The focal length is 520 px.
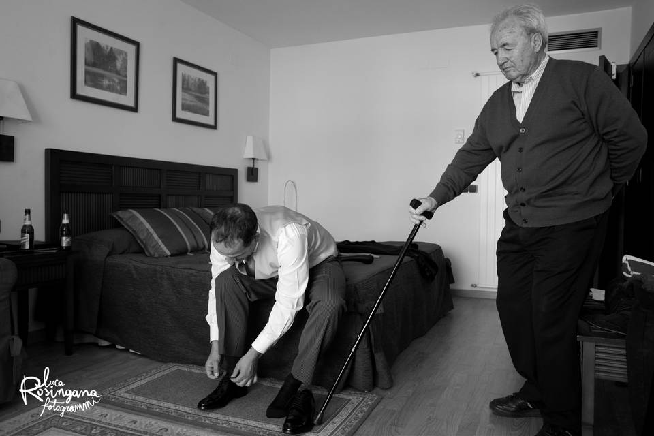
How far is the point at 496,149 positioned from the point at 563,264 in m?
0.50

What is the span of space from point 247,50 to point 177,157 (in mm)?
1545

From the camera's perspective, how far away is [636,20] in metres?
4.00

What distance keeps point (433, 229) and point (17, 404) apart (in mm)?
3634

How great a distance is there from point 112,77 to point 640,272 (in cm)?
336

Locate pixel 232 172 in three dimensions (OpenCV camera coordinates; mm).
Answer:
(-891, -428, 4867)

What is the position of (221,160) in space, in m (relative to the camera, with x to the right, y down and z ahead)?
(-0.97, -0.53, 4.76)

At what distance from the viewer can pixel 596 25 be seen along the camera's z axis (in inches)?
170

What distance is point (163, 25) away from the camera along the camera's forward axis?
159 inches

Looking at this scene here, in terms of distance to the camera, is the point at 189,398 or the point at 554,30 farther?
the point at 554,30

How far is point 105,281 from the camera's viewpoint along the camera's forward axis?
9.80 feet

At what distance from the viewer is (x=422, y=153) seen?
16.2 ft

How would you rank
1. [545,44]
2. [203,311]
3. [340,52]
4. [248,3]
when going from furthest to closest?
1. [340,52]
2. [248,3]
3. [203,311]
4. [545,44]

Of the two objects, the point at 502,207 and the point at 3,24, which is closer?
the point at 3,24

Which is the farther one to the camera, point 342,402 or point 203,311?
point 203,311

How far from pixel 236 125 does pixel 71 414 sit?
132 inches

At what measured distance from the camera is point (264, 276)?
2248 millimetres

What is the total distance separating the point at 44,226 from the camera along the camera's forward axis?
10.4 feet

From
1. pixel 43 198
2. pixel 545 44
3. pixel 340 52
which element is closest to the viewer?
pixel 545 44

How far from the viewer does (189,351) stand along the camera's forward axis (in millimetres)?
2674

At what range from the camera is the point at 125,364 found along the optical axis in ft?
8.92

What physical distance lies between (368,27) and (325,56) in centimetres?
65

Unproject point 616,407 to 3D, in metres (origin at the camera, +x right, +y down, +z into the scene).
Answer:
(1.24, 0.81, 2.20)
